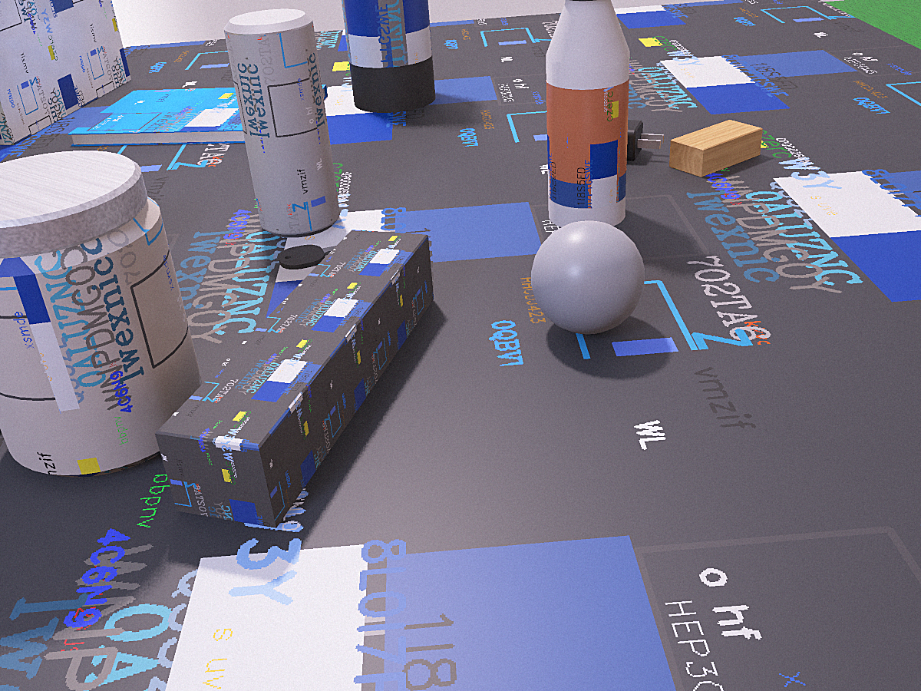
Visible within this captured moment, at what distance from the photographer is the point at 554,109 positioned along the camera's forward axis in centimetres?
55.5

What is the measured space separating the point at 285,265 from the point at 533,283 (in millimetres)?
175

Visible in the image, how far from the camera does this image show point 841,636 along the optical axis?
299 mm

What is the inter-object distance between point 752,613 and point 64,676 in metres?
0.229

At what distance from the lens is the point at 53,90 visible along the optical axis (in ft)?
2.841

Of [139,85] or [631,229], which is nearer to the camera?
[631,229]

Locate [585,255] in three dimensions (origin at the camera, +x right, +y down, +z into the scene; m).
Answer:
(0.059, -0.043, 0.438)

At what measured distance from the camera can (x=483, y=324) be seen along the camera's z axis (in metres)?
0.489

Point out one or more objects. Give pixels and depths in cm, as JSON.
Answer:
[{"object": "box", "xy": [296, 381], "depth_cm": 37.7}, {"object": "block", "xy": [715, 147], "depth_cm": 64.3}]

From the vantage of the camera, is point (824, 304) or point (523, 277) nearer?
point (824, 304)

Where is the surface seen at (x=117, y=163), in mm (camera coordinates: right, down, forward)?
(-142, -75, 383)

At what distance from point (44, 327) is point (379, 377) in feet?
0.507

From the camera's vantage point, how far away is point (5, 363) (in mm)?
363

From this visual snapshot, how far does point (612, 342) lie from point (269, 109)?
0.254m

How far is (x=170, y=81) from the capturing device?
3.206 ft

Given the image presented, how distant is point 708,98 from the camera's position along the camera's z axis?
0.804 m

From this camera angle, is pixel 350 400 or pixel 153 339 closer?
pixel 153 339

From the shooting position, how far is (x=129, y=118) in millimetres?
827
